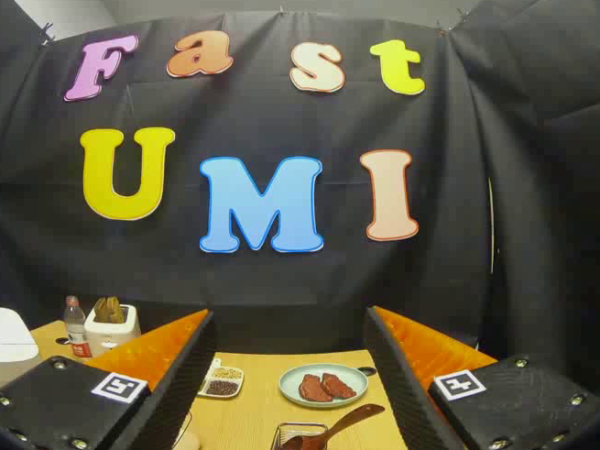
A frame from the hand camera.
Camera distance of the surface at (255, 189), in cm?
83.3

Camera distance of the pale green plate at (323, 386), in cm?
57.4

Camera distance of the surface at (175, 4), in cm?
166.0

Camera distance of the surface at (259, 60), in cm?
86.2

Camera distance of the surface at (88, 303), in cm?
75.6

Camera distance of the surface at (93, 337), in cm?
51.0

